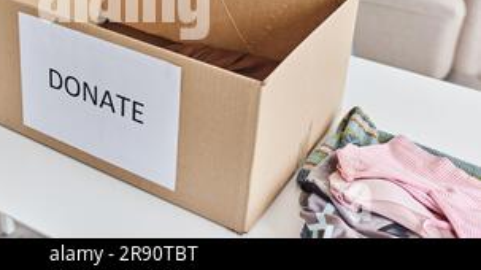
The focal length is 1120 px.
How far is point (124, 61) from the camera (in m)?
1.568
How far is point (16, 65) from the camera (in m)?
1.709
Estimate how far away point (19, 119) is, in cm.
175.3
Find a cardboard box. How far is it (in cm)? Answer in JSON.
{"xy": [207, 102], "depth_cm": 152.5}
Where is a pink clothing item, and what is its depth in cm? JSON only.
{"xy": [389, 205], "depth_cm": 155.6}
